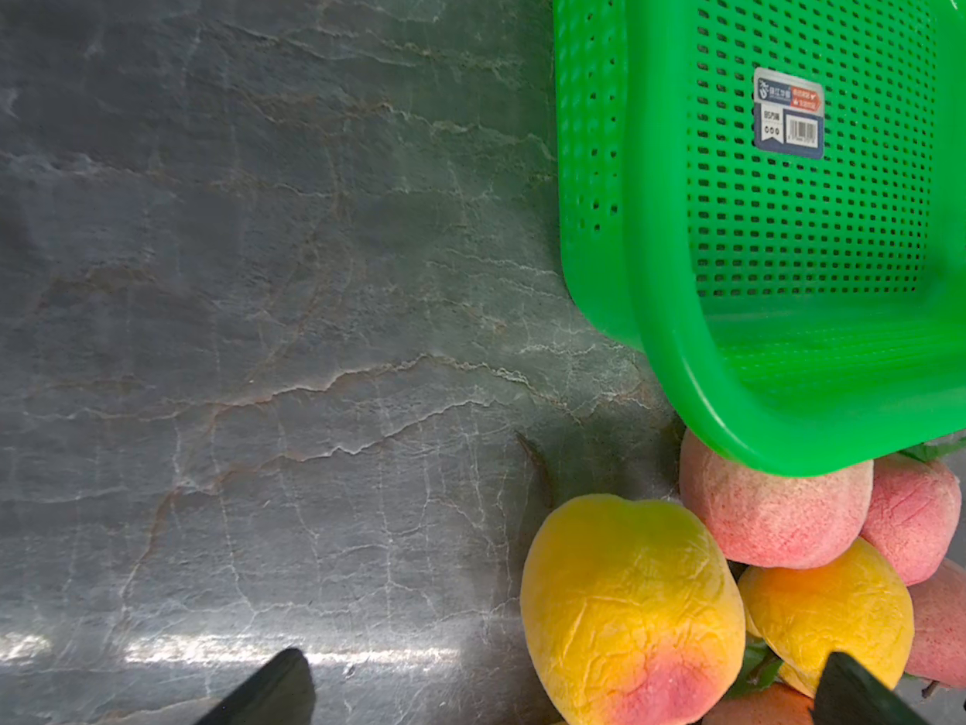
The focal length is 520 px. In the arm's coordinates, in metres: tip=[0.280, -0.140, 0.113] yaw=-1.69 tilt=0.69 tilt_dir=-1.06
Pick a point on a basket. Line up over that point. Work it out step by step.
Basket: at (865, 114)
Going straight down, the gripper lands at: (390, 519)
Gap right in the picture ≈ 0.272 m
Gap up in the picture ≈ 0.179 m
Picture right, in the arm's axes = (cos(yaw), sin(yaw)) = (cos(-1.69), sin(-1.69)) = (-0.119, -0.993)
Picture up, in the arm's axes = (-sin(yaw), cos(yaw)) = (0.993, -0.119)
Move = gap right × picture right + gap up × picture up = 0.272 × (-0.119, -0.993) + 0.179 × (0.993, -0.119) = (0.145, -0.291) m
Goal = tip + move = (0.280, -0.140) + (0.145, -0.291) = (0.425, -0.431) m
Distance to move = √(0.145² + (-0.291)²) = 0.325 m
Lined up already (within 0.02 m)? 0.325 ≥ 0.02, so no
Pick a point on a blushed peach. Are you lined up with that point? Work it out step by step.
Blushed peach: at (778, 520)
Going straight down, the gripper lands at: (390, 519)
Gap right in the picture ≈ 0.122 m
Gap up in the picture ≈ -0.004 m
Picture right, in the arm's axes = (cos(yaw), sin(yaw)) = (cos(-1.69), sin(-1.69)) = (-0.119, -0.993)
Picture up, in the arm's axes = (-sin(yaw), cos(yaw)) = (0.993, -0.119)
Move = gap right × picture right + gap up × picture up = 0.122 × (-0.119, -0.993) + (-0.004) × (0.993, -0.119) = (-0.018, -0.121) m
Goal = tip + move = (0.280, -0.140) + (-0.018, -0.121) = (0.262, -0.261) m
Distance to move = √((-0.018)² + (-0.121)²) = 0.122 m
Lined up (within 0.02 m)? 0.122 ≥ 0.02, so no
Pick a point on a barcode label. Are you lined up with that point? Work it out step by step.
Barcode label: at (799, 127)
Going straight down, the gripper lands at: (390, 519)
Gap right in the picture ≈ 0.208 m
Gap up in the picture ≈ 0.159 m
Picture right, in the arm's axes = (cos(yaw), sin(yaw)) = (cos(-1.69), sin(-1.69)) = (-0.119, -0.993)
Picture up, in the arm's axes = (-sin(yaw), cos(yaw)) = (0.993, -0.119)
Move = gap right × picture right + gap up × picture up = 0.208 × (-0.119, -0.993) + 0.159 × (0.993, -0.119) = (0.133, -0.225) m
Goal = tip + move = (0.280, -0.140) + (0.133, -0.225) = (0.413, -0.365) m
Distance to move = √(0.133² + (-0.225)²) = 0.261 m
Lined up (within 0.02 m)? 0.261 ≥ 0.02, so no
